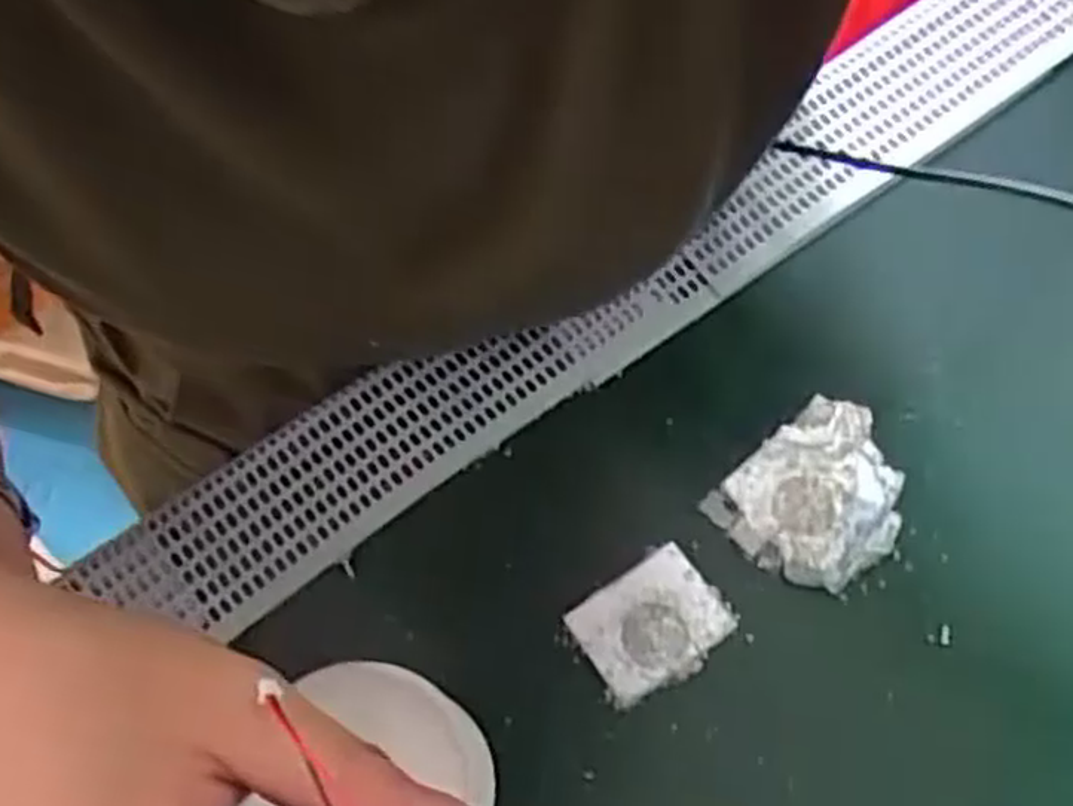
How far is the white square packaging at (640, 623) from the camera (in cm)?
35.5
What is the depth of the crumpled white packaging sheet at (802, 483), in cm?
36.9
